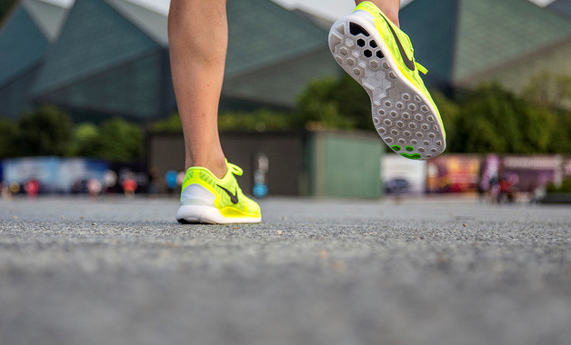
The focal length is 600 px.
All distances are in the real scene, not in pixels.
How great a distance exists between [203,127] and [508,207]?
10.0 metres

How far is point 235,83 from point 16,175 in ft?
95.0

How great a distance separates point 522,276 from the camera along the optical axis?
2.98 ft

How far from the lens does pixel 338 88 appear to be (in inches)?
1570

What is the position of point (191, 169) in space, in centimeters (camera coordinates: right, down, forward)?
(-35, -1, 225)

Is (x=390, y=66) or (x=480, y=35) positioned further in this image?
(x=480, y=35)

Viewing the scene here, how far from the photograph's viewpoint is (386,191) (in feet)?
82.9

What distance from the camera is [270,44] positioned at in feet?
182

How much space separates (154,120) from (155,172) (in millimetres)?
37332

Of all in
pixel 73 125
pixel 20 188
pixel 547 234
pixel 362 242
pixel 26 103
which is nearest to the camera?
pixel 362 242

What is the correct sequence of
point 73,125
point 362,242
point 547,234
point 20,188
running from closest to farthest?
1. point 362,242
2. point 547,234
3. point 20,188
4. point 73,125

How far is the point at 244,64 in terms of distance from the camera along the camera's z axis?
53406 mm

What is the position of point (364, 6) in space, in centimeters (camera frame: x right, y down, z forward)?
(27, -58, 210)

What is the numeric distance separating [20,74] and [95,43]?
1266 cm

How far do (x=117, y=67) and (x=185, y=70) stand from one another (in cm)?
5942

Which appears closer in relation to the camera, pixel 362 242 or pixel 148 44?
pixel 362 242

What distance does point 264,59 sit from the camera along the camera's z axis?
54.2 m

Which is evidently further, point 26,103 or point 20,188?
point 26,103

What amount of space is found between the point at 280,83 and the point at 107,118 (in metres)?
18.3

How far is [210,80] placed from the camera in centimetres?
230

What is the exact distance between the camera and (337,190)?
22.9 meters

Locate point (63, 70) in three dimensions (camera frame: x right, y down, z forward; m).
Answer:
(-21.82, -10.04, 58.88)

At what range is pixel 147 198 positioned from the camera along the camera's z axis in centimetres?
2208
